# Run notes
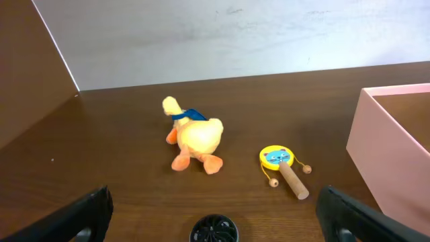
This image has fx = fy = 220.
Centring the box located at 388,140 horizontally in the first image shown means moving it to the left.
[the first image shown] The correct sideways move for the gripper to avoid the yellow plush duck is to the right.
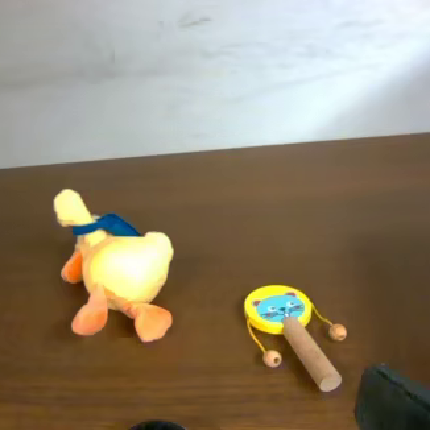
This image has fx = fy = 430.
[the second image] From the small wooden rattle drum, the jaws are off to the left as seen in the photo.
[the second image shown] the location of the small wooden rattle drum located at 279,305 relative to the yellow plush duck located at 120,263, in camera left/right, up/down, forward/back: 122 millimeters to the right, 32 millimeters down and 6 millimeters back
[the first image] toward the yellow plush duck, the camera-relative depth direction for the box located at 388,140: farther
